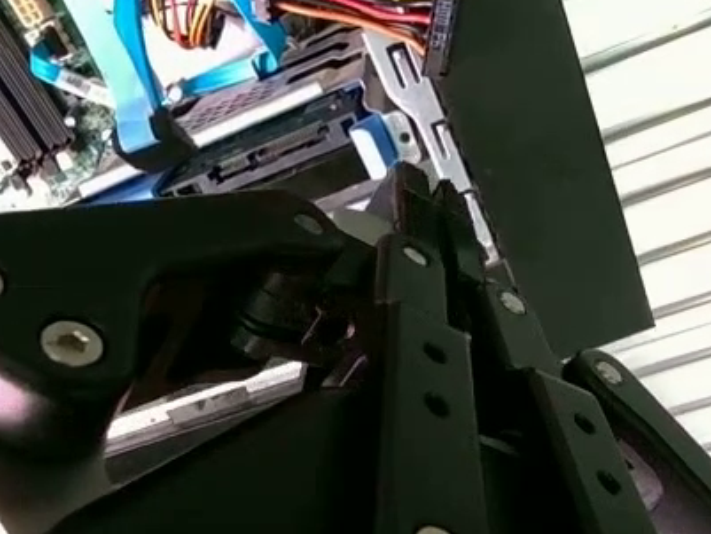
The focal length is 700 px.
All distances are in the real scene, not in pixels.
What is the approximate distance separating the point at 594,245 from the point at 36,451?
0.167 m

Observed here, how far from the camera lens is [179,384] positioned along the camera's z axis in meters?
0.106

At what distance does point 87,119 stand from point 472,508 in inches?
13.12

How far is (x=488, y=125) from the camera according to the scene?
0.610 feet

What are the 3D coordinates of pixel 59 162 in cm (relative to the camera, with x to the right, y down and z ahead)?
(-15.2, -5.4, 36.3)

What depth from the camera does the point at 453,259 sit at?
13.9 centimetres

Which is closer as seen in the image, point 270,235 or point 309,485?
point 309,485

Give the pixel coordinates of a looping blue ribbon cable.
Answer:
(130,20)

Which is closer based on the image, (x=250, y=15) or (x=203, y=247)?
(x=203, y=247)

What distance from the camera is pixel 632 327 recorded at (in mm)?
214

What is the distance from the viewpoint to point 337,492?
7.6cm

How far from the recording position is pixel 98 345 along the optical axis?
7.4 centimetres

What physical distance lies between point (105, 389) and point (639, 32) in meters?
0.339

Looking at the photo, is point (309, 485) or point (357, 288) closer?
point (309, 485)

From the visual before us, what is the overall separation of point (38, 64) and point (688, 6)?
11.73 inches

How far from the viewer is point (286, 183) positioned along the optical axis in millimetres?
218

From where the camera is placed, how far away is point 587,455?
0.088 meters

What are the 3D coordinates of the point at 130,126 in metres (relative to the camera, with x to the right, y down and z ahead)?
(-0.049, -0.030, 0.152)
